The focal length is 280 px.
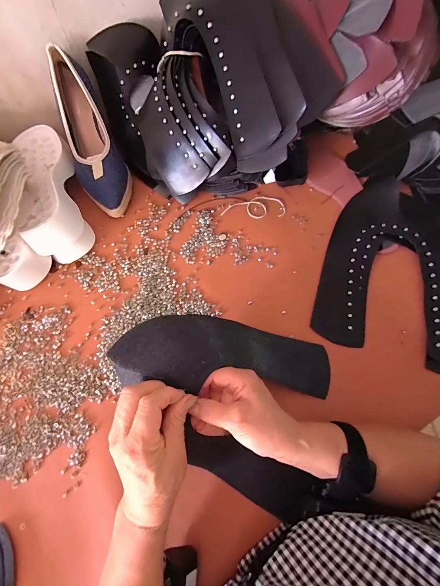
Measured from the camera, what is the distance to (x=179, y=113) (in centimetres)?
36.3

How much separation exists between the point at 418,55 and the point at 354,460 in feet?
1.594

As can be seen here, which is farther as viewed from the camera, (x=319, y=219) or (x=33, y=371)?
(x=319, y=219)

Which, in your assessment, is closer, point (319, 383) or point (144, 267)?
point (319, 383)

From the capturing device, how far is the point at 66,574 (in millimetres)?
296

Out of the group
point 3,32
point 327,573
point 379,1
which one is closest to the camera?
point 327,573

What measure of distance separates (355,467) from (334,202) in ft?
1.236

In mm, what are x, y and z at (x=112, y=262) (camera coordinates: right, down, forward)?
(-165, -46, 432)

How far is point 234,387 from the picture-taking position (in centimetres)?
28.3

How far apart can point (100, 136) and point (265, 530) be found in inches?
23.02

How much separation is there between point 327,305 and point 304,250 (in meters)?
0.091

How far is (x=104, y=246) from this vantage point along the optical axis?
1.445ft

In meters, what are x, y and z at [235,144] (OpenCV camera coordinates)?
(0.021, -0.199, 0.377)

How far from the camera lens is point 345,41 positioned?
1.094 feet

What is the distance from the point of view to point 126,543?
23.9 centimetres

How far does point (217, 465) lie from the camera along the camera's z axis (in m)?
0.330

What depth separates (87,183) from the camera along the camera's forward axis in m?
0.433

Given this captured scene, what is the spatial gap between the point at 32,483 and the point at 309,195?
554 mm

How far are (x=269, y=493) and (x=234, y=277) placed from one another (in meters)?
0.271

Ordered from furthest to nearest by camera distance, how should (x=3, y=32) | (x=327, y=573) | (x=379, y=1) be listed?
(x=3, y=32), (x=379, y=1), (x=327, y=573)

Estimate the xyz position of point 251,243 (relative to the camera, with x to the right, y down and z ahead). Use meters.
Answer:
(0.048, -0.077, 0.439)

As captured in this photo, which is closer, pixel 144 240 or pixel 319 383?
pixel 319 383

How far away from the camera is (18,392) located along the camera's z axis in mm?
365
